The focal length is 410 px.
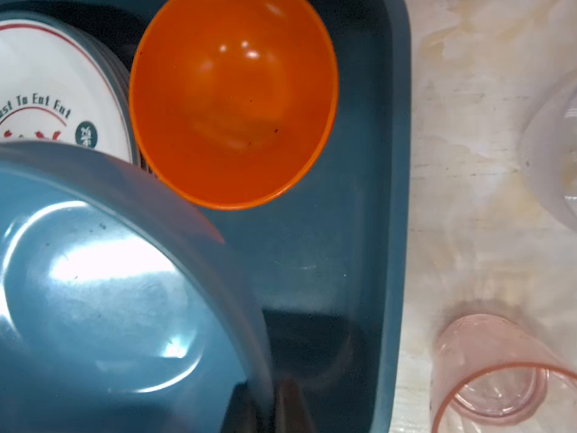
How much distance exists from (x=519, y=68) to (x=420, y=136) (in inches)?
2.39

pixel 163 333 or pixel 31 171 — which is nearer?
pixel 31 171

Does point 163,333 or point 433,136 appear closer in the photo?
point 163,333

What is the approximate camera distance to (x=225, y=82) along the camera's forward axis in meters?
0.24

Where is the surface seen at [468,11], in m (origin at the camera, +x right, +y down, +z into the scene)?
(0.100, -0.109, 0.225)

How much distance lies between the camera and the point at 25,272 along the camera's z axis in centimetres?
12.6

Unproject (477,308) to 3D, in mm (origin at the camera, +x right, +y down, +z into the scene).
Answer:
(106, 47, 245)

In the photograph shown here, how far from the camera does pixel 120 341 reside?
0.14 m

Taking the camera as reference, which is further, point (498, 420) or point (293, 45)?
point (498, 420)

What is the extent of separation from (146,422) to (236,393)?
0.06 m

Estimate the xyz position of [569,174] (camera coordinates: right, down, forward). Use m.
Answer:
(0.148, -0.022, 0.224)

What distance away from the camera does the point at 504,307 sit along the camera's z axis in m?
0.24

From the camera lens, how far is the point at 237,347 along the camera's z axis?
0.09m

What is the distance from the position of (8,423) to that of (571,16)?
29.9 cm

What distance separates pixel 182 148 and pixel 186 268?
0.514 ft

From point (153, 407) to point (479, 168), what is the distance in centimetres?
19.8

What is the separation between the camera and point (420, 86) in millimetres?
236

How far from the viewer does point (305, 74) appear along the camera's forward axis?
0.21m

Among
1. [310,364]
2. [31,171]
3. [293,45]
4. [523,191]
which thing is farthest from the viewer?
[310,364]

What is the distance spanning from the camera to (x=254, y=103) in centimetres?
24.0

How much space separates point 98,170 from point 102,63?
0.18m

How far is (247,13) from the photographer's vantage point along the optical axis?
0.21 m

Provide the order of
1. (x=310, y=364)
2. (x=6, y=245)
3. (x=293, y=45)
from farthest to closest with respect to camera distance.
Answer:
(x=310, y=364) → (x=293, y=45) → (x=6, y=245)
